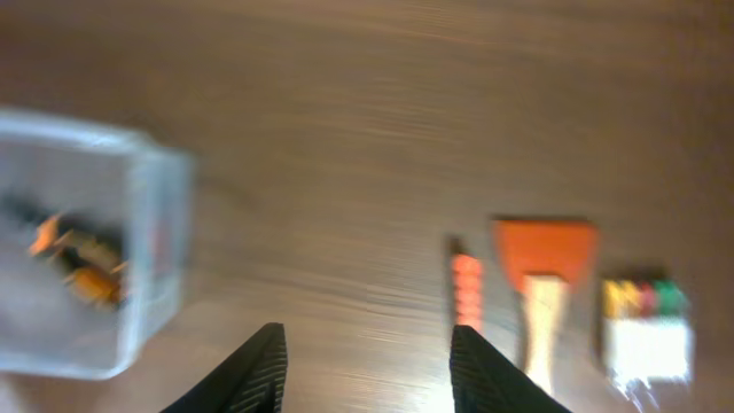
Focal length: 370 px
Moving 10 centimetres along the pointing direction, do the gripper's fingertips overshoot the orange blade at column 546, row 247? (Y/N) N
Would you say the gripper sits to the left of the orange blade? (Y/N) Y
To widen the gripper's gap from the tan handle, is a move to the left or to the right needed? left
